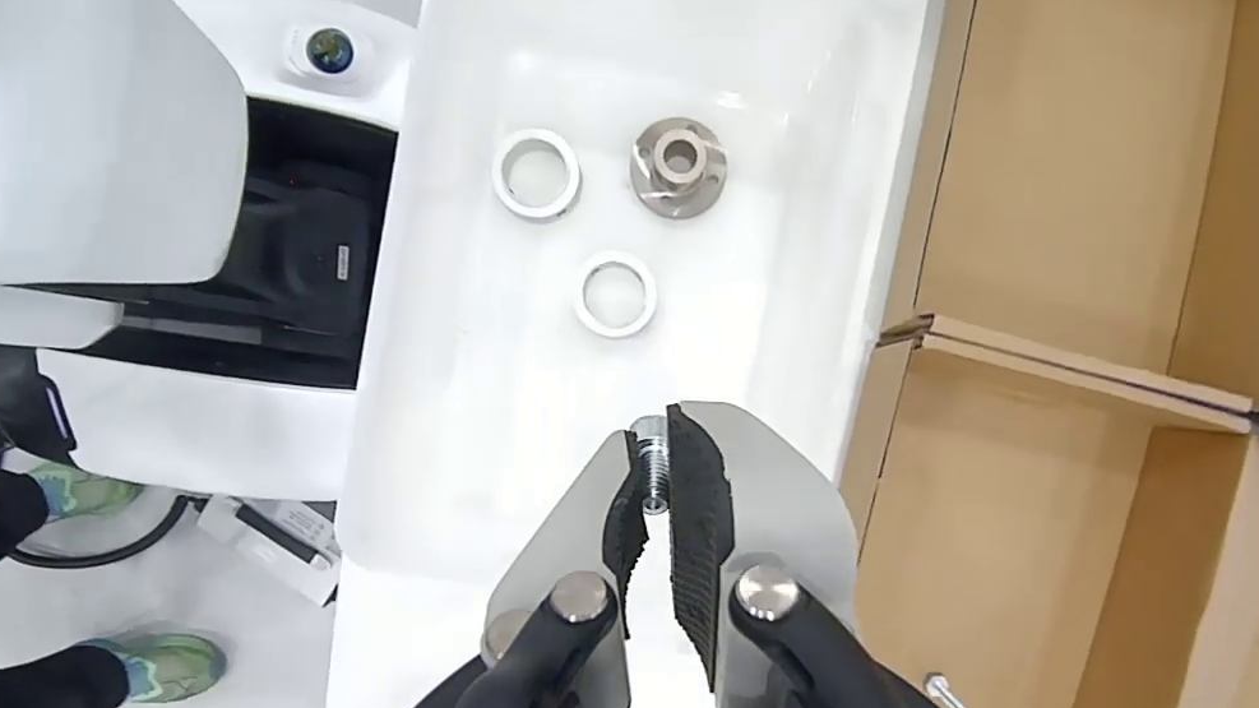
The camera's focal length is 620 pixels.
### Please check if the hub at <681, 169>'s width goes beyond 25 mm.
Yes.

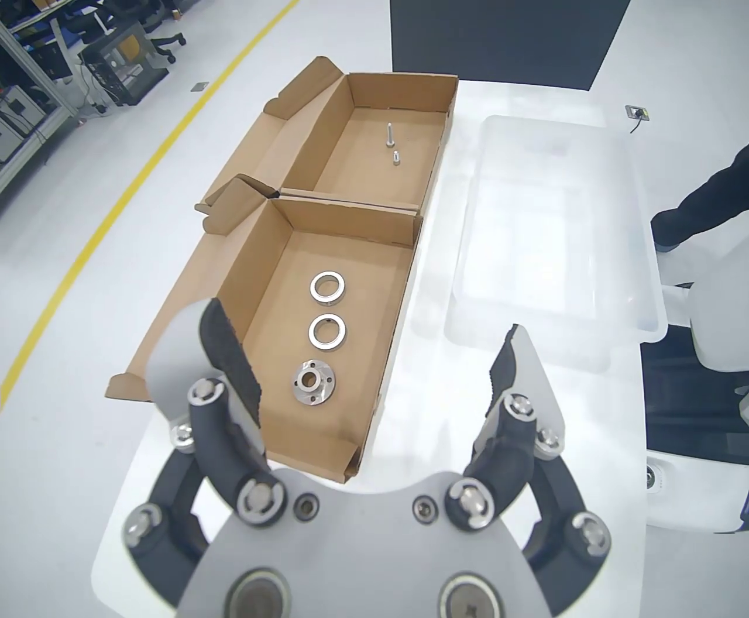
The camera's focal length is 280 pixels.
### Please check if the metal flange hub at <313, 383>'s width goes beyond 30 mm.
Yes.

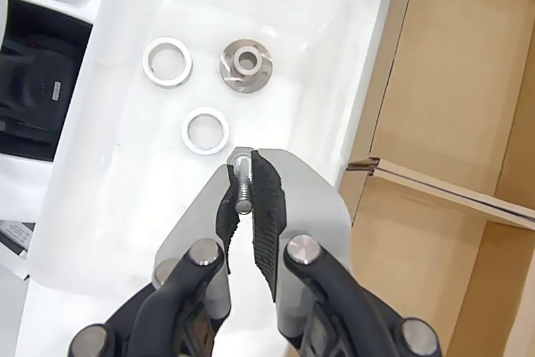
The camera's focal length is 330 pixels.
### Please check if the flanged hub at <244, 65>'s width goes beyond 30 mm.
Yes.

